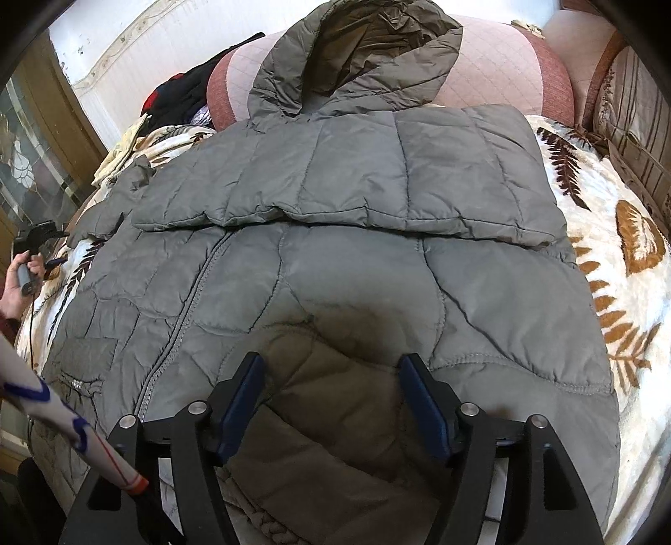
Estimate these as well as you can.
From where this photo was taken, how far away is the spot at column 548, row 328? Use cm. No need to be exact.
9 centimeters
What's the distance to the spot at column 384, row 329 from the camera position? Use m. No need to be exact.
0.12 meters
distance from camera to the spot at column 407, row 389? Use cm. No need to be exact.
10 centimeters
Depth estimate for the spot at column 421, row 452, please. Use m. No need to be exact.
0.09 meters
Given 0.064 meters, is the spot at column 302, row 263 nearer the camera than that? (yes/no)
no
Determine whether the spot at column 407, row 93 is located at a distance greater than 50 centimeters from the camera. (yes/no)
no
